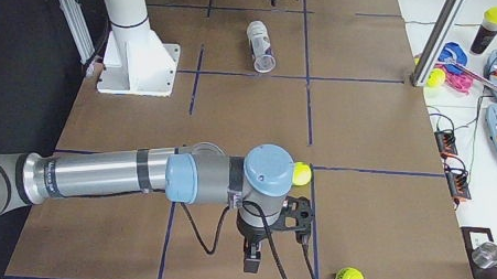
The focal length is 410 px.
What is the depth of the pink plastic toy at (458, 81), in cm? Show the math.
Real size ~ 10.4 cm
Edge pixels: (446, 75), (471, 87)
Size in pixels = sqrt((471 - 446)**2 + (87 - 75)**2) = 28 px
Depth = focal length * real size / size in pixels = 410 * 10.4 / 28 = 152.3 cm
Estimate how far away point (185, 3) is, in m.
1.718
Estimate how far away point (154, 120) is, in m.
1.344
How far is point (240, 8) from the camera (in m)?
1.707
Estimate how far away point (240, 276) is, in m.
1.036
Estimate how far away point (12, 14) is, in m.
1.132
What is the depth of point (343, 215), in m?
1.140
